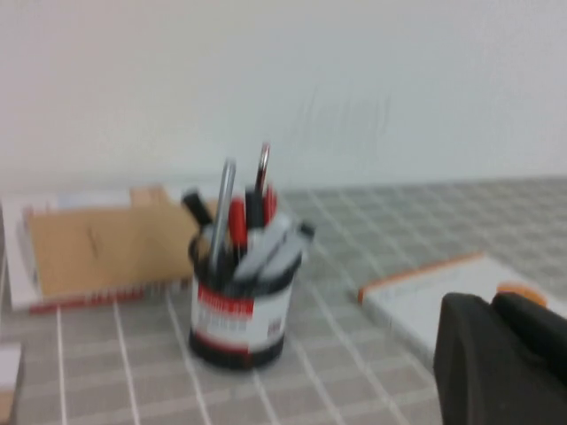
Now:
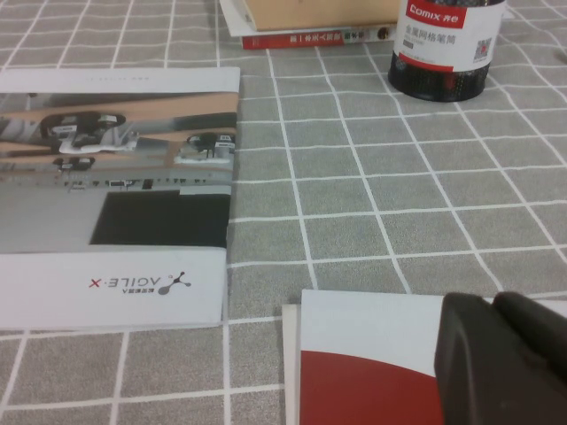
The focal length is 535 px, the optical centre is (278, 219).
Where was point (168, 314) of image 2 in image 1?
out of view
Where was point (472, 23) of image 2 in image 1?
[261, 310]
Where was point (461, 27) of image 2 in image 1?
[250, 314]
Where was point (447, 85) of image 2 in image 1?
[245, 360]
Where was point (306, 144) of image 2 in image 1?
out of view
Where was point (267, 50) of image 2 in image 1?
[57, 312]
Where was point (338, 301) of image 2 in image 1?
out of view
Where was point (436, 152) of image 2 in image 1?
out of view
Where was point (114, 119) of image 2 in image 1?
out of view
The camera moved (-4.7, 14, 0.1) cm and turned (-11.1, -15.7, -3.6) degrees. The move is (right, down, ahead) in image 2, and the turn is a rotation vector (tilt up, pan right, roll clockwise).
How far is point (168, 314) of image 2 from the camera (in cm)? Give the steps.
In image 1: out of view, so can't triangulate
Estimated depth ≈ 27.4 cm
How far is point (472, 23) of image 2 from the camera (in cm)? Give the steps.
In image 1: (261, 310)
Lens distortion: small
Without the rotation = (261, 310) rotated by (11.1, 15.7, 3.6) degrees = (407, 209)
Shift in y = 209 - 23 = 186 px
Pixels from centre = 209 - 219 = -10 px
Depth = (focal length · move down - pixels from centre · move ahead) / shift = (535 · 14 - (-10) · 0.1) / 186 = (7490 - (-1)) / 186 = 7491 / 186 = 40.3 cm
